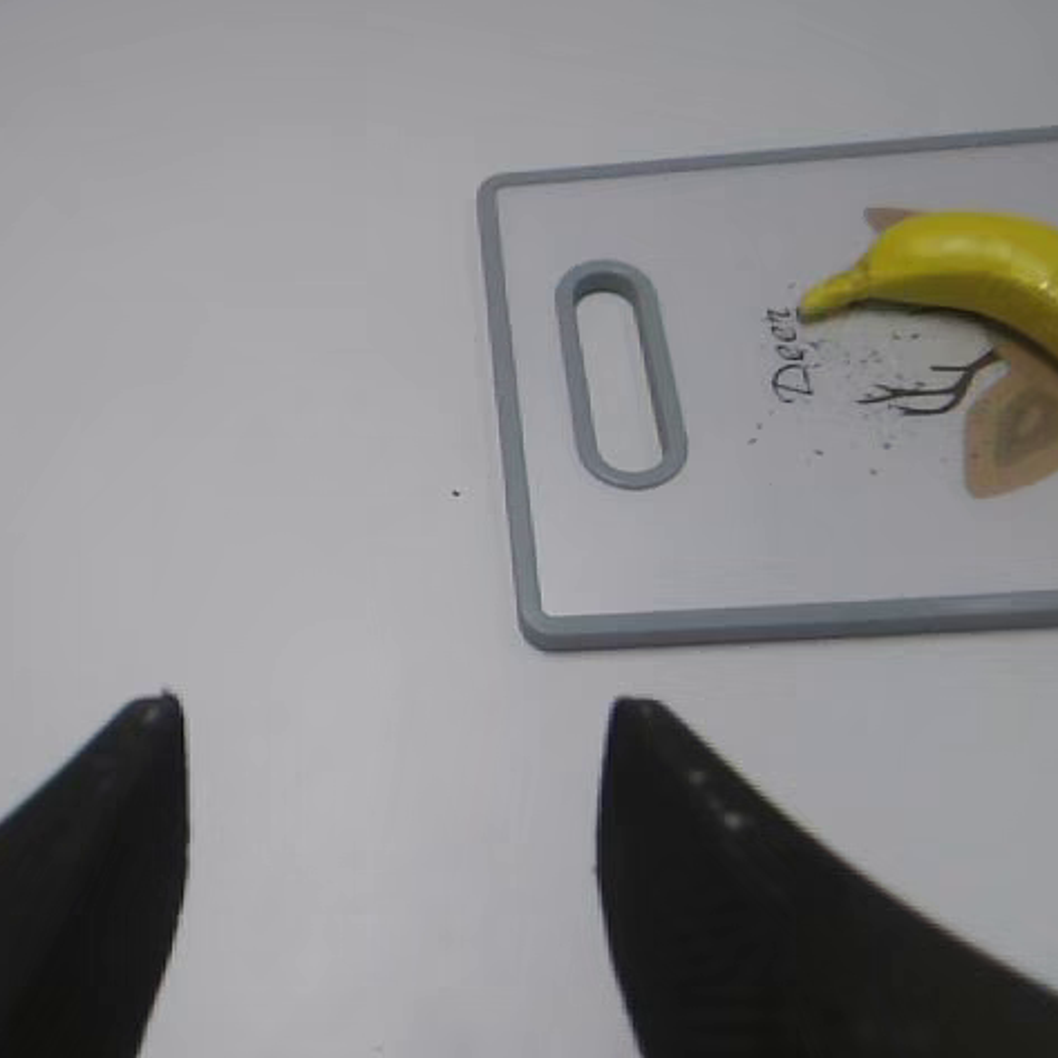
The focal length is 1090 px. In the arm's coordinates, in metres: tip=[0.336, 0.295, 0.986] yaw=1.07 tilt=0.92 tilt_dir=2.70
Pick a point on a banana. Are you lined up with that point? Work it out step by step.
Banana: pixel (1009, 269)
Spot straight below the gripper: (437, 1037)
Error right in the image ≈ 0.216 m
Error up in the image ≈ 0.251 m
Image right, in the arm's axes = (cos(yaw), sin(yaw)) = (cos(1.07), sin(1.07)) = (0.480, 0.877)
Image up, in the arm's axes = (-sin(yaw), cos(yaw)) = (-0.877, 0.480)
Move = error right * image right + error up * image up = 0.216 * (0.480, 0.877) + 0.251 * (-0.877, 0.480) = (-0.116, 0.310) m
Goal = tip + move = (0.336, 0.295) + (-0.116, 0.310) = (0.220, 0.605) m
Length of the move = sqrt((-0.116)^2 + 0.310^2) = 0.331 m
Lined up (within 0.02 m)? 0.331 >= 0.02, so no
